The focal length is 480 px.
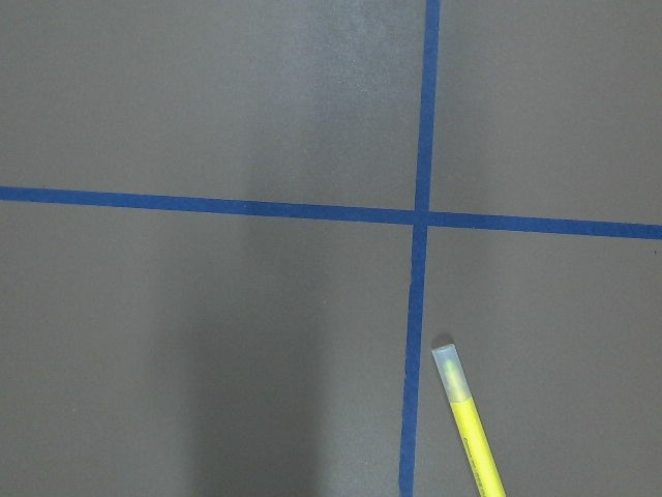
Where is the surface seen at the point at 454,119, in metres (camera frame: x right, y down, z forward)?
(0.087, -0.090, 0.336)

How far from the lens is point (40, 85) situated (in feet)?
1.137

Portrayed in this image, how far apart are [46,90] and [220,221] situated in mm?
161

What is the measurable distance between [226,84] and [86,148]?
0.363 ft

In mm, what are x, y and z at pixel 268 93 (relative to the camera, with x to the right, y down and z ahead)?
(-45, -109, 341)

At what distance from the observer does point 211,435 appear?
32.9cm

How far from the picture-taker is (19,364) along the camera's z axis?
0.335m

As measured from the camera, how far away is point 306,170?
33.7 cm

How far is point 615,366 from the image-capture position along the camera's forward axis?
12.74 inches

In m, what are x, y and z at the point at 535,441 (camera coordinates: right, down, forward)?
(0.138, 0.132, 0.322)

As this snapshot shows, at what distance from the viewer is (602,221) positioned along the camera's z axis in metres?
0.329

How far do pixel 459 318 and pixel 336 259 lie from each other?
94 mm

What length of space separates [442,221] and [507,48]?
0.433 feet

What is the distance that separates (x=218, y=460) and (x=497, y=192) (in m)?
0.267

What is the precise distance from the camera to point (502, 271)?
32.9 cm

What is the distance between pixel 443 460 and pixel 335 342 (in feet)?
0.353

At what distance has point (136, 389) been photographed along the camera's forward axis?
33.2 cm

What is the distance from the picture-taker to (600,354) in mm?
324
